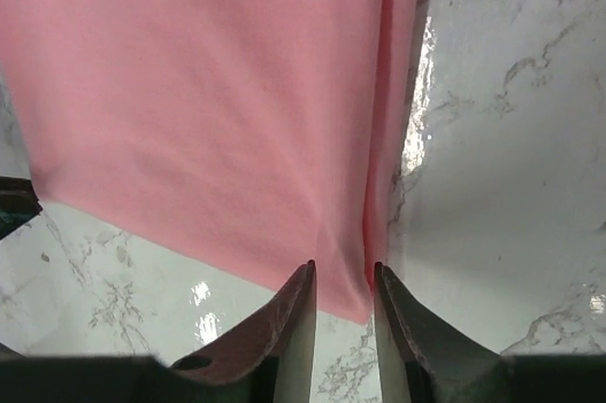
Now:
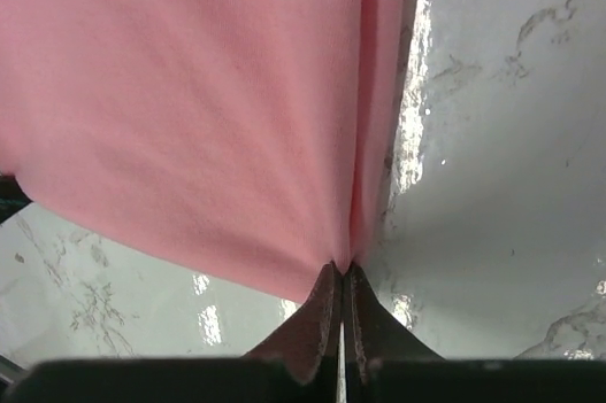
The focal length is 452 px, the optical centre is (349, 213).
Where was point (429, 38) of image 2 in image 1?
[431, 76]
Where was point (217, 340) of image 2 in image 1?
hidden
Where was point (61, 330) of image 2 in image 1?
[80, 326]
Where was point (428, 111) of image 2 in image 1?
[429, 137]
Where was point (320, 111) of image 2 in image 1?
[337, 134]
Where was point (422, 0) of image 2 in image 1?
[426, 45]
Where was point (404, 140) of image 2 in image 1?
[408, 160]
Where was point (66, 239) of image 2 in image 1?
[93, 240]
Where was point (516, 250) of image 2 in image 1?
[503, 257]
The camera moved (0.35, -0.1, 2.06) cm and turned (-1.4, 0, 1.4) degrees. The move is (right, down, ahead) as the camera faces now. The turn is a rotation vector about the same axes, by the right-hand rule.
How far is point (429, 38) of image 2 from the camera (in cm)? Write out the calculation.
Same point in image 1: (431, 76)
Lens distortion: small
Corrected for the turn = (431, 76) rotated by (1.4, 0, -1.4) degrees = (428, 62)
Disparity in y = 62 - 38 = 24 px
Pixels from centre = 62 - 213 = -151 px
Depth = (focal length × move down - pixels from centre × move ahead) / disparity = (452 × (-0.1) - (-151) × 2.06) / 24 = (-45.2 - (-311.06)) / 24 = 265.86 / 24 = 11.1 cm
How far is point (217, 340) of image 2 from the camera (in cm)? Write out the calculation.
Same point in image 1: hidden, so can't triangulate
Depth by eye ≈ 21.3 cm
